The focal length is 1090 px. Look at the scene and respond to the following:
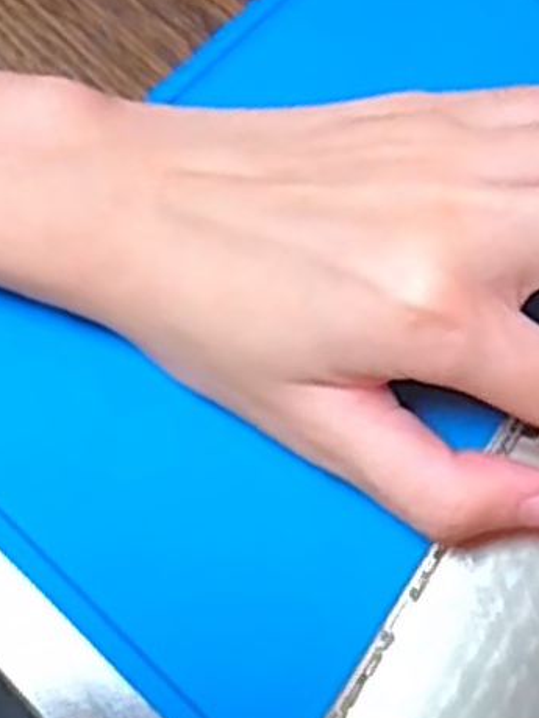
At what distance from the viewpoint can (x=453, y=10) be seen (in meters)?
0.28

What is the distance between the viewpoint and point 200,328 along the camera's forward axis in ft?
0.74

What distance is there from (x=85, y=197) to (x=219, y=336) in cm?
4.1

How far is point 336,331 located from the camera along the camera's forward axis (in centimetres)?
20.5

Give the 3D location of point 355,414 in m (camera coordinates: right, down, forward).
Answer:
(0.017, 0.011, 0.219)

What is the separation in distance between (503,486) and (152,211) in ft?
0.29

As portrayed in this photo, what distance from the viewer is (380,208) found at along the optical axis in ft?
0.68

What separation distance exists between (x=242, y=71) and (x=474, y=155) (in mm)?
91

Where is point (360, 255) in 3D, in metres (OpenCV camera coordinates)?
(0.017, -0.019, 0.202)

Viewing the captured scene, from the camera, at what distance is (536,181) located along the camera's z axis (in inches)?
7.97

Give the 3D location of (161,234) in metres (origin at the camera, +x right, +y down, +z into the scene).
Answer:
(-0.022, -0.026, 0.226)

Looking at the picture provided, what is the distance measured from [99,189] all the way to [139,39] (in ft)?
0.24

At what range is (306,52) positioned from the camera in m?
0.28

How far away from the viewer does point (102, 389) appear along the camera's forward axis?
264mm

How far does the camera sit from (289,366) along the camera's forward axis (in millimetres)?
216

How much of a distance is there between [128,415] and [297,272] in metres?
0.07

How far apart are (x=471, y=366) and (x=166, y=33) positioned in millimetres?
136

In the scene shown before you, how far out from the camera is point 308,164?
22.0 cm
